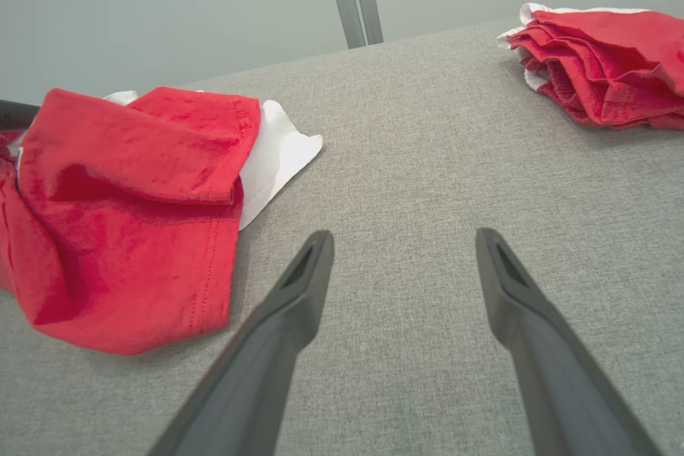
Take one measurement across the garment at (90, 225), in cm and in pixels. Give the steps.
Physical span ≈ 13.9 cm
Endpoints: (71, 343), (110, 102)
Span in the image = √((110 - 71)² + (343 - 102)²) = 244 px
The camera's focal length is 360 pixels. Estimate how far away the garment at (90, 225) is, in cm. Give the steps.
Distance from the camera = focal length · physical span / span in the image = 360 · 13.9 / 244 = 20.5 cm
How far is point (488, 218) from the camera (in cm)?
21.5
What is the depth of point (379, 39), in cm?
73.4
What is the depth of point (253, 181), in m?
0.25
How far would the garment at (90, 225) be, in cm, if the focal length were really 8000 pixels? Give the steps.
Distance from the camera = focal length · physical span / span in the image = 8000 · 13.9 / 244 = 455.7 cm
